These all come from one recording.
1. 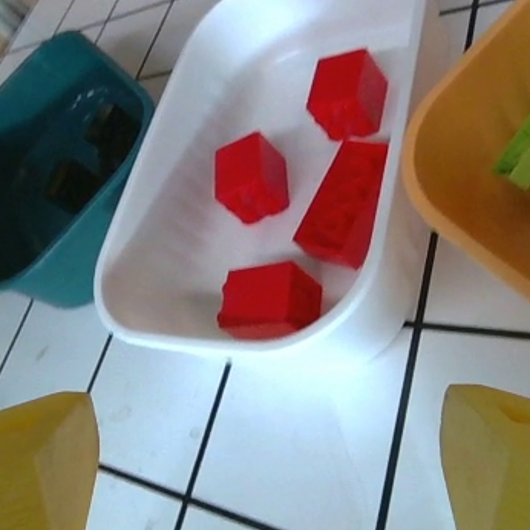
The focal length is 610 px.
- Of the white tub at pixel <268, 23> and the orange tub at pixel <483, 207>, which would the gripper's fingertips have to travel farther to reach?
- The white tub
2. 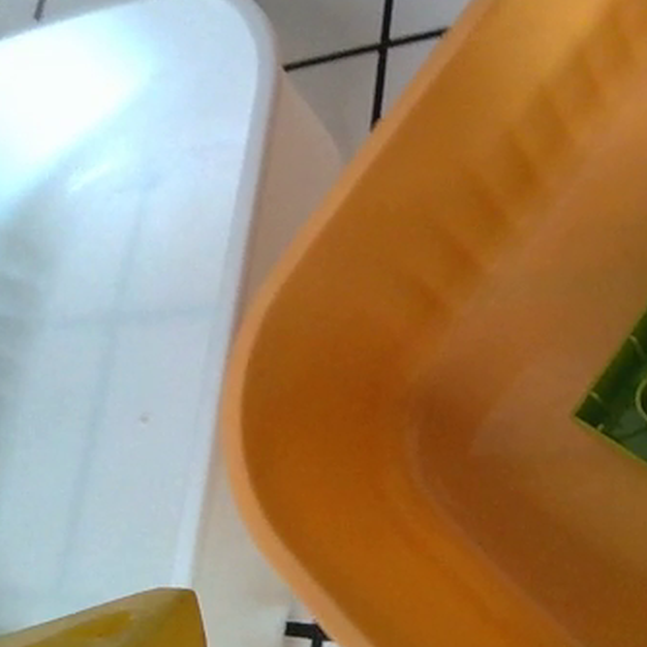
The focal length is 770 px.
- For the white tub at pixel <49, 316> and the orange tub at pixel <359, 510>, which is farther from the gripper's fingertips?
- The white tub
